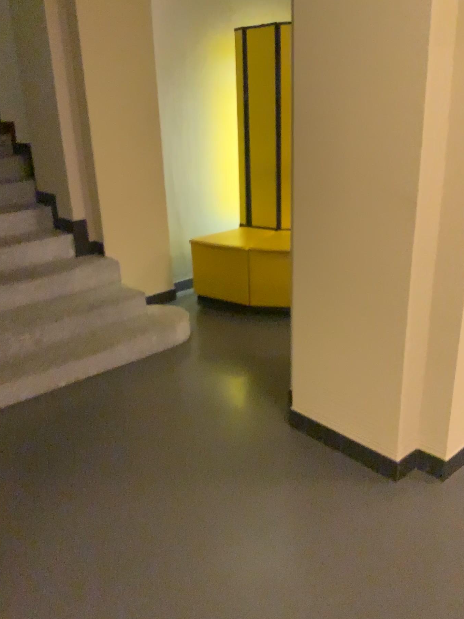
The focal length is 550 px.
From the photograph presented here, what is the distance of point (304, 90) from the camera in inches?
79.3

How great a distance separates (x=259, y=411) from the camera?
8.79ft

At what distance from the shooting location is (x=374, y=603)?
1.63m

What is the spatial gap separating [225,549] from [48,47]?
10.5ft

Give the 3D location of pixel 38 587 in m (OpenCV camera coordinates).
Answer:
(-0.61, 0.88, 1.73)

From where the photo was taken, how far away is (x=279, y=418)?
2601mm

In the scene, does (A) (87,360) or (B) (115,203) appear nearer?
(A) (87,360)

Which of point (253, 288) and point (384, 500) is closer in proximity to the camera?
point (384, 500)

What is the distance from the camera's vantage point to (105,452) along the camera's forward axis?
2409 millimetres

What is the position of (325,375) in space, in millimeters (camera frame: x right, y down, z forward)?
(390, 274, 2287)

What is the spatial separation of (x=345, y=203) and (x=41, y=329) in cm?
200

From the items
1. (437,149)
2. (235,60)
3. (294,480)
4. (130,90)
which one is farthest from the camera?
(235,60)

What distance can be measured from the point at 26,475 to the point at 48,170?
7.82 feet

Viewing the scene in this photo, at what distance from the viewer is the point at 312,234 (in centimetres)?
215

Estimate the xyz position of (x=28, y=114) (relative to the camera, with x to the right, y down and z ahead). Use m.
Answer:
(-1.43, -1.38, 3.87)

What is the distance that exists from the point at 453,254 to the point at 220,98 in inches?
114

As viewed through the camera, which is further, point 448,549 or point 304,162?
point 304,162

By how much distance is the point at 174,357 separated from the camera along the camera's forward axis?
3303mm

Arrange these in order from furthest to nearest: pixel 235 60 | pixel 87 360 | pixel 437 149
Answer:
pixel 235 60
pixel 87 360
pixel 437 149

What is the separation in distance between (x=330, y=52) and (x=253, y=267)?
204 centimetres

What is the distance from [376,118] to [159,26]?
264 cm

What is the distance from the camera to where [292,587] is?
1686 mm

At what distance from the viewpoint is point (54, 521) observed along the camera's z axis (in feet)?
6.60
